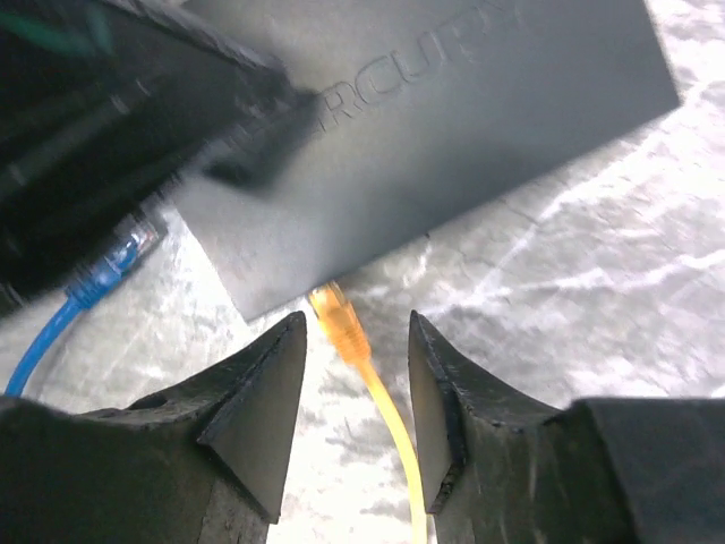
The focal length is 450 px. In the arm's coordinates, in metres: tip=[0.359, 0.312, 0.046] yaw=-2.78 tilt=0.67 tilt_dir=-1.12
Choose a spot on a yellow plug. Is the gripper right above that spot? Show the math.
Yellow plug: at (338, 320)
Where the gripper would land: (364, 299)
Offset right in the image ≈ -0.008 m
Offset up in the image ≈ -0.004 m
Image right, in the arm's axes = (cos(yaw), sin(yaw)) = (cos(-2.78), sin(-2.78)) = (-0.935, -0.354)
Image up, in the arm's axes = (-sin(yaw), cos(yaw)) = (0.354, -0.935)
Move = offset right × image right + offset up × image up = -0.008 × (-0.935, -0.354) + (-0.004) × (0.354, -0.935) = (0.006, 0.007) m
New position = tip + move = (0.359, 0.312) + (0.006, 0.007) = (0.365, 0.319) m
Distance to move = √(0.006² + 0.007²) = 0.009 m
Lined up (within 0.02 m)? 0.009 < 0.02, so yes
